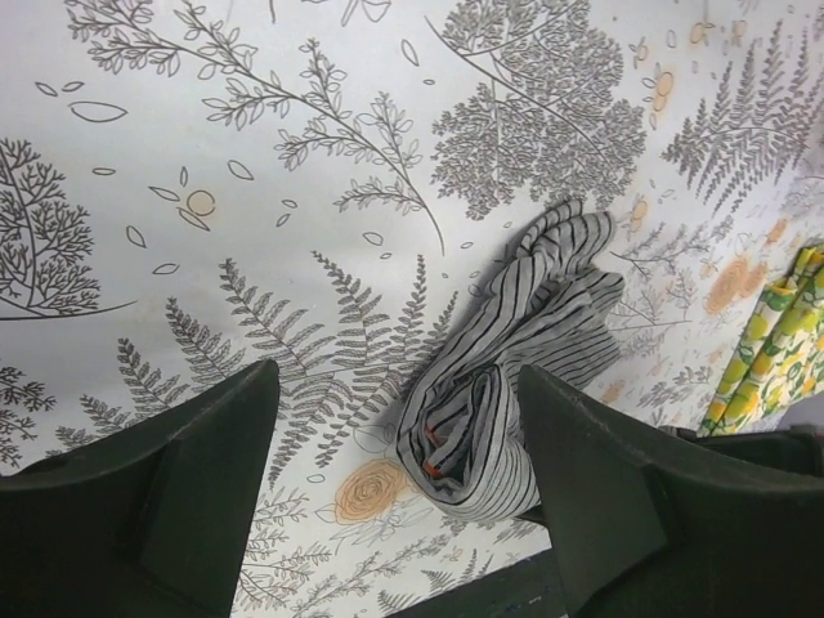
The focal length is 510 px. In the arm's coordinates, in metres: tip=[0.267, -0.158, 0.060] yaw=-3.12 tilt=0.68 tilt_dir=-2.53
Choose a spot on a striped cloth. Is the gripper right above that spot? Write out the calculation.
Striped cloth: pixel (542, 314)
Going straight down, the gripper lands at: (329, 313)
Gap right in the picture ~ 0.097 m
Gap up in the picture ~ -0.023 m
Picture right, in the arm's axes = (cos(yaw), sin(yaw)) = (cos(-3.12), sin(-3.12)) = (-1.000, -0.022)
Picture up, in the arm's axes = (-sin(yaw), cos(yaw)) = (0.022, -1.000)
Move = gap right * picture right + gap up * picture up = 0.097 * (-1.000, -0.022) + (-0.023) * (0.022, -1.000) = (-0.098, 0.021) m
New position = tip + move = (0.267, -0.158) + (-0.098, 0.021) = (0.169, -0.137) m
Length of the move = sqrt((-0.098)**2 + 0.021**2) = 0.100 m
Lined up (within 0.02 m)? 0.100 >= 0.02, so no
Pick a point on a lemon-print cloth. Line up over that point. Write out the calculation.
Lemon-print cloth: pixel (777, 363)
Going straight down, the gripper lands at: (329, 313)
Gap right in the picture ~ 0.402 m
Gap up in the picture ~ -0.161 m
Picture right, in the arm's axes = (cos(yaw), sin(yaw)) = (cos(-3.12), sin(-3.12)) = (-1.000, -0.022)
Picture up, in the arm's axes = (-sin(yaw), cos(yaw)) = (0.022, -1.000)
Move = gap right * picture right + gap up * picture up = 0.402 * (-1.000, -0.022) + (-0.161) * (0.022, -1.000) = (-0.406, 0.152) m
New position = tip + move = (0.267, -0.158) + (-0.406, 0.152) = (-0.139, -0.006) m
Length of the move = sqrt((-0.406)**2 + 0.152**2) = 0.434 m
Lined up to begin with (within 0.02 m)? 0.434 >= 0.02, so no
